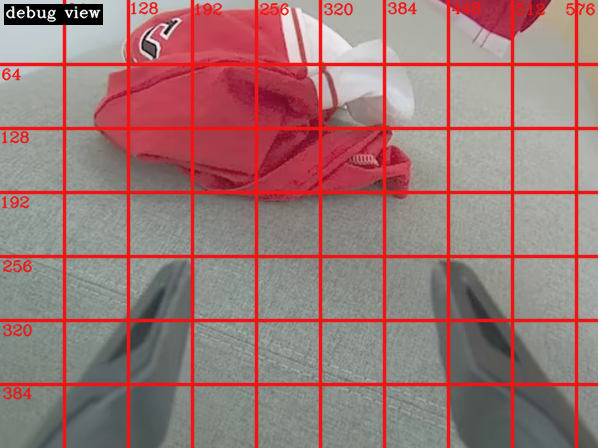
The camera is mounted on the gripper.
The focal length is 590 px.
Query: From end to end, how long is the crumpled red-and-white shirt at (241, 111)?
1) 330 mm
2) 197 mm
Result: 2) 197 mm
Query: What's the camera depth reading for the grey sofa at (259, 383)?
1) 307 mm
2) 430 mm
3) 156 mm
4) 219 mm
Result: 1) 307 mm
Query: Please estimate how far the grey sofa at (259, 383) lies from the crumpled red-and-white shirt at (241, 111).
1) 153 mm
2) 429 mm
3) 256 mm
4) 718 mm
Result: 1) 153 mm
